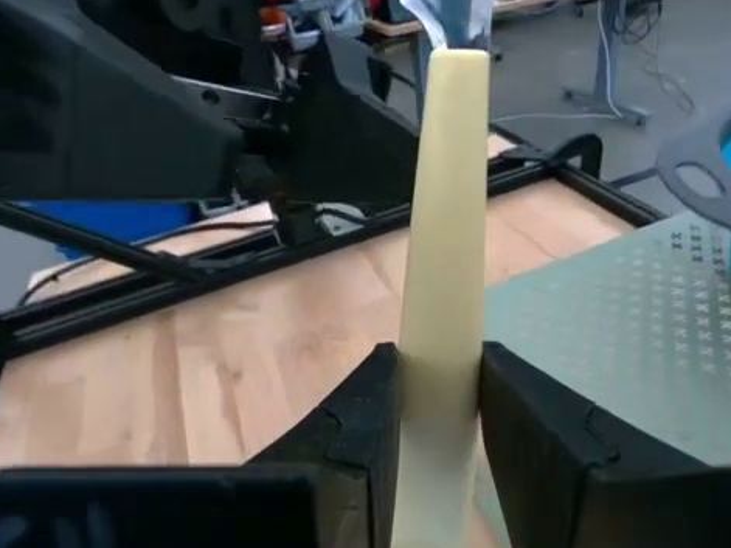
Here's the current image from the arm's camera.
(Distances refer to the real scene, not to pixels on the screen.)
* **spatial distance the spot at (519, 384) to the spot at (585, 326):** 21 cm.
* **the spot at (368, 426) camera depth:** 7 cm.
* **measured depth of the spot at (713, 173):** 22 cm.
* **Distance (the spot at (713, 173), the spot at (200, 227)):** 65 cm.
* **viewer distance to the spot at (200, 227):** 73 cm.
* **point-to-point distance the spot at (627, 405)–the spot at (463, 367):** 17 cm.
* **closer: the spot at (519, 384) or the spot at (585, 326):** The spot at (519, 384).
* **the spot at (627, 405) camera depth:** 22 cm.
